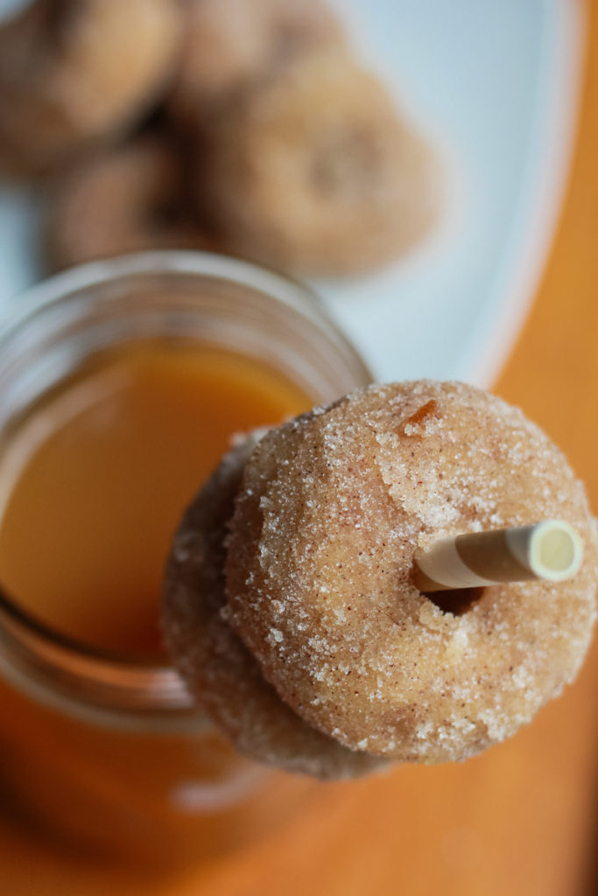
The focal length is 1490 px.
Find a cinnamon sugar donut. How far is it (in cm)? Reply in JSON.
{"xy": [226, 651], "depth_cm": 23.1}
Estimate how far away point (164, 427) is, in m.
0.305
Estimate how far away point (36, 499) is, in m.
0.300
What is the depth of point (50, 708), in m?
0.285
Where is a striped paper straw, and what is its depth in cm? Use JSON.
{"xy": [500, 557], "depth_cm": 17.9}
